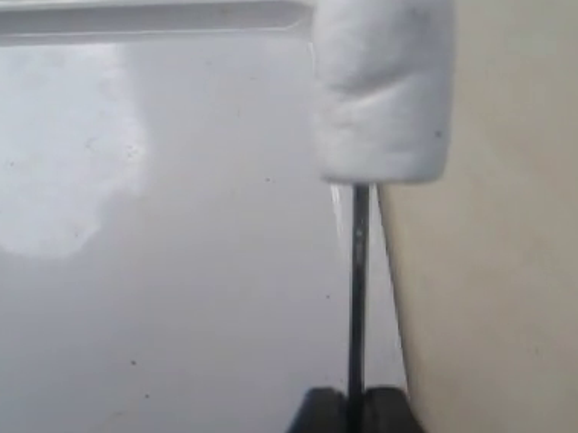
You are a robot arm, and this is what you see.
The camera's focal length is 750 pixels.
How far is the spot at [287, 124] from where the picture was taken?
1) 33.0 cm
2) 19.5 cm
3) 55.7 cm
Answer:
1
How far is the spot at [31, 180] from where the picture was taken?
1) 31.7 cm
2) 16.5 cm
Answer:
1
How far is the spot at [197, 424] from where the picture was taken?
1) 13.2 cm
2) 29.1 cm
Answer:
2
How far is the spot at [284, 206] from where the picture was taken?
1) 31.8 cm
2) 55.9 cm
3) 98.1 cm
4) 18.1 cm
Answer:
1
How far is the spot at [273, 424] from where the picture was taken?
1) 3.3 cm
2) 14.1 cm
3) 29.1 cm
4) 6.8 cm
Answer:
3
